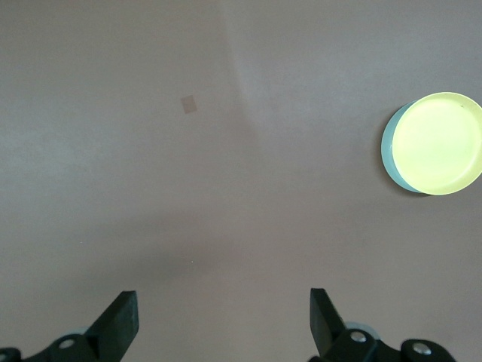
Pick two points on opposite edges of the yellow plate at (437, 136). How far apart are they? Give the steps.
Actual span ≈ 18.4 cm
Edge pixels: (437, 93), (437, 194)
Apparent span = 194 - 93 = 101 px
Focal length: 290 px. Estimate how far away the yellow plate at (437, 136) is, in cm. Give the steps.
Distance = focal length * actual span / apparent span = 290 * 18.4 / 101 = 52.8 cm
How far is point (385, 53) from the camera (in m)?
0.54
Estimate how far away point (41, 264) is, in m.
0.58
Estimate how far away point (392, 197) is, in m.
0.57
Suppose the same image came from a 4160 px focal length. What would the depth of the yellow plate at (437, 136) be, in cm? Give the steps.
Distance = focal length * actual span / apparent span = 4160 * 18.4 / 101 = 757.9 cm
